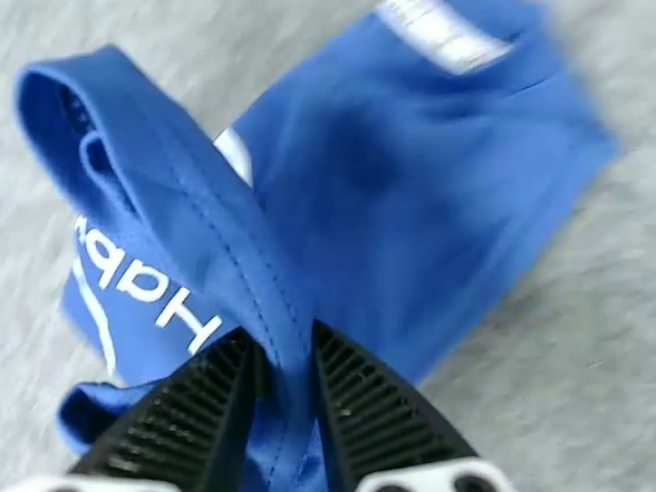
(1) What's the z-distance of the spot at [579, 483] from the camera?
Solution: About 196 millimetres.
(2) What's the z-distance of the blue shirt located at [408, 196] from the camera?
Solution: About 186 millimetres.
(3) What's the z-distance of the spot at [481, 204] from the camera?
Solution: About 183 millimetres.
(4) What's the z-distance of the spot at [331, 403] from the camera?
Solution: About 98 millimetres.
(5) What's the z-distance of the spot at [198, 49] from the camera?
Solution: About 213 millimetres.
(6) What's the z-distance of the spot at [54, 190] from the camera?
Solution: About 223 millimetres.
